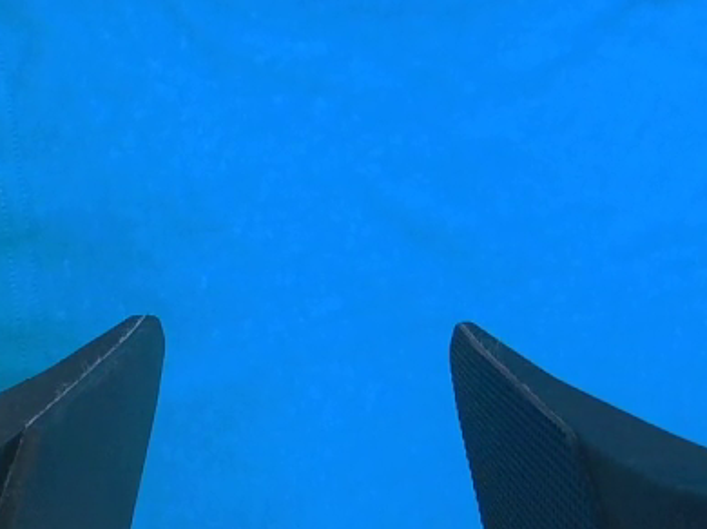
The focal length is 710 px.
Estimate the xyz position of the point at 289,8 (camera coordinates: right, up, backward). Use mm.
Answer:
(-25, 101, -276)

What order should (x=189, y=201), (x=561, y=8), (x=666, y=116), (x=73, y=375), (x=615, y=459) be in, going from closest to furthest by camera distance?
1. (x=615, y=459)
2. (x=73, y=375)
3. (x=189, y=201)
4. (x=561, y=8)
5. (x=666, y=116)

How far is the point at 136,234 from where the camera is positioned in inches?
9.97

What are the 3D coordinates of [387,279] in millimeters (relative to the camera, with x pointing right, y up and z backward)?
(13, -6, -293)

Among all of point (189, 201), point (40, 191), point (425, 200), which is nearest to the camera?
point (40, 191)

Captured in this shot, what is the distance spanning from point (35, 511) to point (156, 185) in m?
0.19

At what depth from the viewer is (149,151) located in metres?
0.26

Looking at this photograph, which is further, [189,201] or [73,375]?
[189,201]

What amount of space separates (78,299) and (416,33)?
173 mm

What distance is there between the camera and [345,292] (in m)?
0.28

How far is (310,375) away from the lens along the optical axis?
0.28 meters

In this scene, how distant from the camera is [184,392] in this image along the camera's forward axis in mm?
260

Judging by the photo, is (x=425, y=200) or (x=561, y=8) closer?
(x=425, y=200)

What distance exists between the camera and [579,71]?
1.088 feet

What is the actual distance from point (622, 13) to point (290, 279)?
0.21m

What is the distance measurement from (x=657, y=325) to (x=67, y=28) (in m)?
0.29

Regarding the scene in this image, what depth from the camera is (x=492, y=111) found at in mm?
313

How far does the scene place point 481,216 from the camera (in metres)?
0.31

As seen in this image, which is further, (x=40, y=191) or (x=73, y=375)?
(x=40, y=191)

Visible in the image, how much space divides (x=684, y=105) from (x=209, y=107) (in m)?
0.24

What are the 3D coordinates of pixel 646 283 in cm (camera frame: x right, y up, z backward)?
(13.8, -0.9, -34.5)

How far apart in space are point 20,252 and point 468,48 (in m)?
0.20

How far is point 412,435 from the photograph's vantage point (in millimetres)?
296
